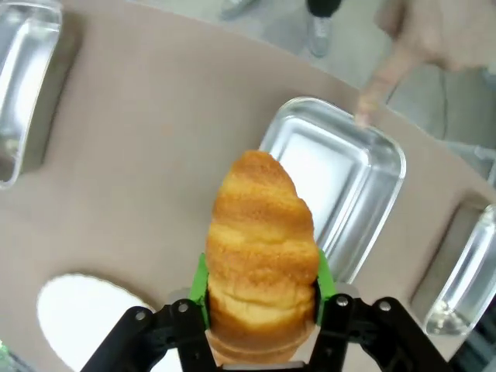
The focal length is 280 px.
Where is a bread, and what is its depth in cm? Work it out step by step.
Pixel: (263, 241)
Opposite edges: (204, 254), (319, 265)
Size in pixels = √((319 − 204)² + (265 − 254)²) = 116 px
True size ≈ 5.0 cm
Depth = focal length × true size ÷ size in pixels = 280 × 5.0 ÷ 116 = 12.1 cm
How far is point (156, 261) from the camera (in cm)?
28.9
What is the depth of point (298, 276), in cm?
11.1
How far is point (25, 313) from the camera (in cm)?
30.4
